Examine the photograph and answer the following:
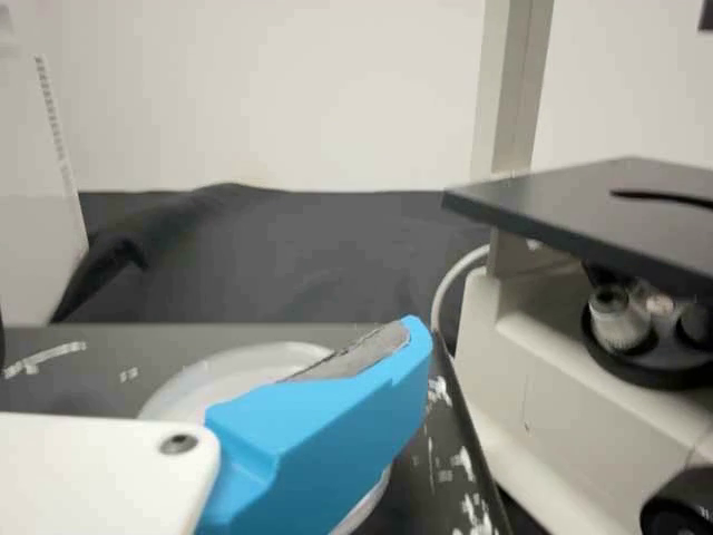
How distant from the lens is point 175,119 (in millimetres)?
1097

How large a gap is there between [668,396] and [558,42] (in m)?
0.917

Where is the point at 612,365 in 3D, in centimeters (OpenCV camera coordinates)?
(13.7, 5.3, 26.4)

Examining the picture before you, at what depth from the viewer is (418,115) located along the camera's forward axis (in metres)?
1.071

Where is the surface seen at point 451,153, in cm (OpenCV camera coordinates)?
(21.4, -25.7, 110.2)

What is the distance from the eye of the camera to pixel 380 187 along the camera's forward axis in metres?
1.138

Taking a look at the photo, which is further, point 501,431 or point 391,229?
point 391,229

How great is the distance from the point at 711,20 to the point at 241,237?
2.213 feet

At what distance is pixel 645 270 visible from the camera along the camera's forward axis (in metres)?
0.196

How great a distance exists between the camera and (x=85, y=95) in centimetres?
108.1

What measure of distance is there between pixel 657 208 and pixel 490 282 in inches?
4.20

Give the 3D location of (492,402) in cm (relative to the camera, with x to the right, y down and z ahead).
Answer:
(9.5, 9.6, 34.3)

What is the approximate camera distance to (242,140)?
43.63 inches

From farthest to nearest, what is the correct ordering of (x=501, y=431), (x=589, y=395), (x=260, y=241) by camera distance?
(x=260, y=241), (x=501, y=431), (x=589, y=395)

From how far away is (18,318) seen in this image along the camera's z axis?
0.440m

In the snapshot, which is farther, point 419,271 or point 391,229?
point 391,229

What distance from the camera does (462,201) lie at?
28.2 centimetres

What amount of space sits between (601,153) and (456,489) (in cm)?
105.6

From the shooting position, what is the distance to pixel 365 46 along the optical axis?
3.356 feet

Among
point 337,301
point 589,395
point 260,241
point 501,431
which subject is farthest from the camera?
point 260,241

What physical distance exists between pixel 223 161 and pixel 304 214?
1.070 feet

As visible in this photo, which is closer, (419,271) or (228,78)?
(419,271)

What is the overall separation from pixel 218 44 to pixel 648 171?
0.946 m
